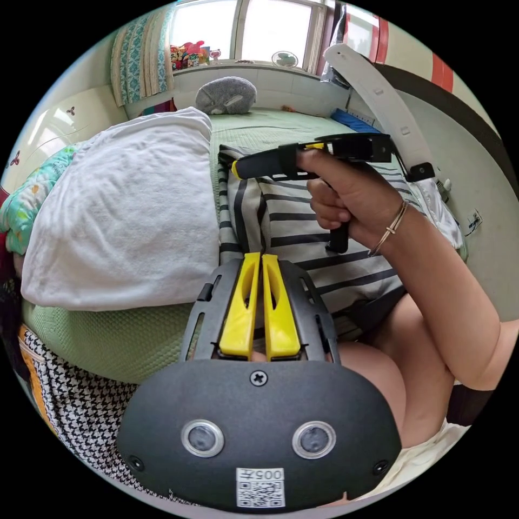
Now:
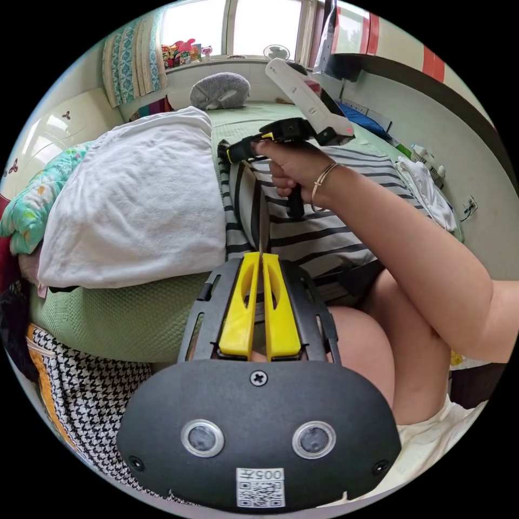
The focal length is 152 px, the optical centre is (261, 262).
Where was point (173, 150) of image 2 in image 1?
[164, 154]
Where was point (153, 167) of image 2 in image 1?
[139, 173]
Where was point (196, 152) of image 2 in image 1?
[191, 157]
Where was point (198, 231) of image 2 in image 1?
[185, 254]
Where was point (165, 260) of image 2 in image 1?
[146, 287]
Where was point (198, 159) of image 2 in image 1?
[192, 165]
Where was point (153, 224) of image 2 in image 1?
[134, 243]
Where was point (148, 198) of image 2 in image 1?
[130, 211]
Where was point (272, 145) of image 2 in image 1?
moved
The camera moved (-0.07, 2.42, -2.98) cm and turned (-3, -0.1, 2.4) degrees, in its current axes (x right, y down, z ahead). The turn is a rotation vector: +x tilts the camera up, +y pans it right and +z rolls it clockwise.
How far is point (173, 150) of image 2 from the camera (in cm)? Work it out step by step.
Same point in image 1: (164, 154)
Lens distortion: too large to triangulate
Depth by eye ~ 17.0 cm
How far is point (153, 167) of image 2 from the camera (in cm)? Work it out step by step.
Same point in image 1: (139, 173)
Lens distortion: too large to triangulate
Depth by eye ~ 14.9 cm
